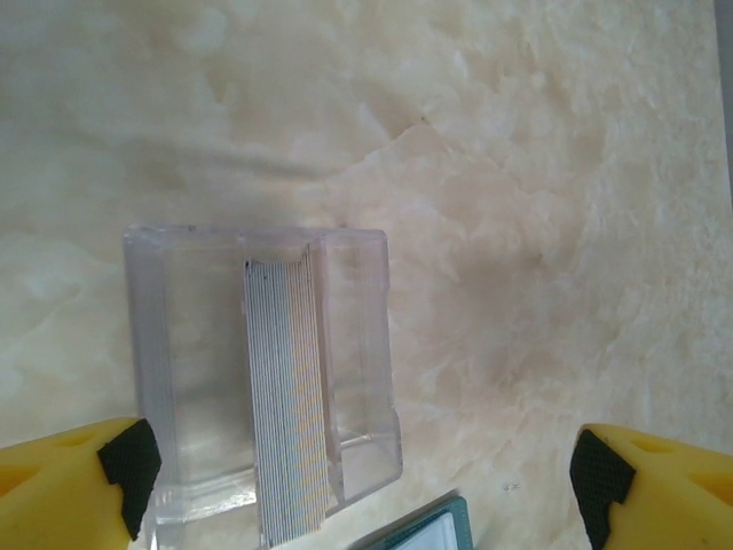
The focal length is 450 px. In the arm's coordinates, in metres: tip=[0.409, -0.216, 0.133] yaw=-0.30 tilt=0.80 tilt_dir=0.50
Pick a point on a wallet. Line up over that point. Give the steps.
Wallet: pixel (430, 533)
Where the gripper would land: (202, 380)
Error right in the image ~ 0.121 m
Error up in the image ~ -0.090 m
Image right, in the arm's axes = (cos(yaw), sin(yaw)) = (cos(-0.30), sin(-0.30)) = (0.955, -0.296)
Image up, in the arm's axes = (-sin(yaw), cos(yaw)) = (0.296, 0.955)
Move = error right * image right + error up * image up = 0.121 * (0.955, -0.296) + (-0.090) * (0.296, 0.955) = (0.089, -0.122) m
Target = tip + move = (0.409, -0.216) + (0.089, -0.122) = (0.498, -0.338) m
Distance to move = sqrt(0.089**2 + (-0.122)**2) = 0.151 m
Lined up to begin with (within 0.02 m)? 0.151 >= 0.02, so no
